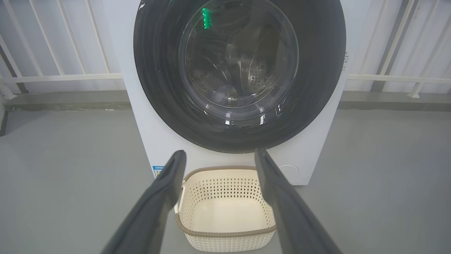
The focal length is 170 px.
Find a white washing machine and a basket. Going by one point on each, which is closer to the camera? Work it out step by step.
White washing machine: at (234, 64), depth ~ 44.6 cm
Basket: at (224, 216), depth ~ 57.8 cm
Compare the depths: 44.6 < 57.8
Answer: white washing machine
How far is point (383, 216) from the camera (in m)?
0.55
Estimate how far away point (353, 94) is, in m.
1.35
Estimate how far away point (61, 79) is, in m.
1.17
